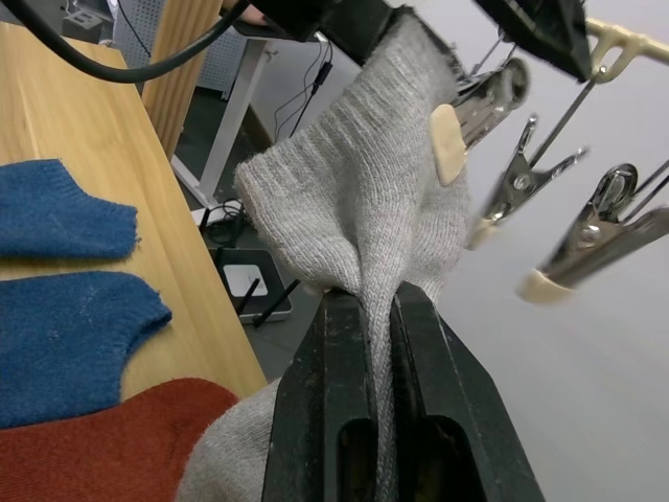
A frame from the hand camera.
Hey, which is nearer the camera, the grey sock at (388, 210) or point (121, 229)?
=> Going with the grey sock at (388, 210).
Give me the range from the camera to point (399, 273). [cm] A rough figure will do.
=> 9 cm.
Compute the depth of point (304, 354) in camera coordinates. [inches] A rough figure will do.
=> Estimated at 3 in.
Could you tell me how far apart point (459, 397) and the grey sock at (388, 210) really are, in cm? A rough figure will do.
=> Close to 5 cm.
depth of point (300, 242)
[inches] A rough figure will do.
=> Close to 4 in.
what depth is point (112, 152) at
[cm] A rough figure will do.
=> It's 35 cm away.
